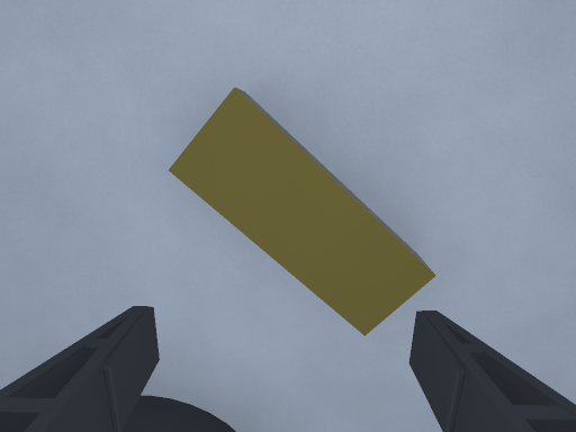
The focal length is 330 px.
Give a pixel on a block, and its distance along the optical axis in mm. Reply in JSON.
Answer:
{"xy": [299, 213], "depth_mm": 104}

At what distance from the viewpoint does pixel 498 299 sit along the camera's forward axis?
131 mm

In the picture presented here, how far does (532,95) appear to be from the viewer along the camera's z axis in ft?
0.36

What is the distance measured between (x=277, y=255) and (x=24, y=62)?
10.8 cm

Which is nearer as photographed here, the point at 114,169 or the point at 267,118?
the point at 267,118

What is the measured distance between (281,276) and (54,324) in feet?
0.33

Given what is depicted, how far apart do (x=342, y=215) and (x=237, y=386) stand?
0.319 ft

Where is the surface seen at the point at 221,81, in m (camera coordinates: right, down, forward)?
(-0.023, -0.046, 0.111)

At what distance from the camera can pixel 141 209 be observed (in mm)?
126

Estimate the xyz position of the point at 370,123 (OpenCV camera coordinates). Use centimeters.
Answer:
(2.9, -3.2, 11.4)

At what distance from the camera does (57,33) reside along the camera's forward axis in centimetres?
10.9

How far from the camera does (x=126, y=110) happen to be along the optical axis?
115mm

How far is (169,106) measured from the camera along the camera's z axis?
11.4 cm

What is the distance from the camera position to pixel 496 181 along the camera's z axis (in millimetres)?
118

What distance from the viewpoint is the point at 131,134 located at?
0.12 metres

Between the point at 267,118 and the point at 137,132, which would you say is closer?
the point at 267,118
